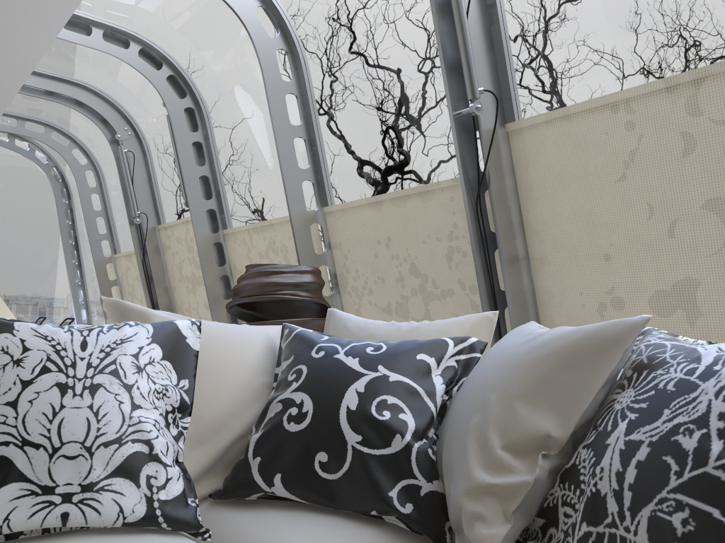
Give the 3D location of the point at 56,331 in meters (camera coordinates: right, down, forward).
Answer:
(-0.67, 0.13, 1.37)

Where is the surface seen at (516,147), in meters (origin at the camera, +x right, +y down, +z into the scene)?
(0.74, -0.59, 3.00)

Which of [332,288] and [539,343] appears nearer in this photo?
[539,343]

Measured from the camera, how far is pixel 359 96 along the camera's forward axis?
3.90 meters

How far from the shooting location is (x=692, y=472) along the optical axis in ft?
3.00

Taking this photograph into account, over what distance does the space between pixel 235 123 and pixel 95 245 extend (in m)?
3.65

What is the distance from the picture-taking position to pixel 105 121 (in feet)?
21.2

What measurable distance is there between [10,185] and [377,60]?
7.15 m

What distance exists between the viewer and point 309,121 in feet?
14.1

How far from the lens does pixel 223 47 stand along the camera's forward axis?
4.80m

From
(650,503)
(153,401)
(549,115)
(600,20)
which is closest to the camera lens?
(650,503)

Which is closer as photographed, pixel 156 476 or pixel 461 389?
pixel 156 476

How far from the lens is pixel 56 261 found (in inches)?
364

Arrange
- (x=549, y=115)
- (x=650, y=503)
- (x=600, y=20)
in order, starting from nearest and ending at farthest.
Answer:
(x=650, y=503)
(x=600, y=20)
(x=549, y=115)

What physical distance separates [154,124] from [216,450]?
17.6 ft

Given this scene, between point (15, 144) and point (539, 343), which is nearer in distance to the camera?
point (539, 343)

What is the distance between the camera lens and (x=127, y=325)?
1470mm

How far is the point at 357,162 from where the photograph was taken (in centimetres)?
404

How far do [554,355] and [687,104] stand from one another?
1.62 meters

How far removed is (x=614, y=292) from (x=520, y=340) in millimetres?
1565

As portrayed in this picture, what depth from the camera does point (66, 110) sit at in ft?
23.1

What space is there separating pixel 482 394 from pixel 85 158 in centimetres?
785

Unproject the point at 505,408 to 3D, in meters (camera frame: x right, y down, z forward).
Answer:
(0.29, 0.27, 1.25)
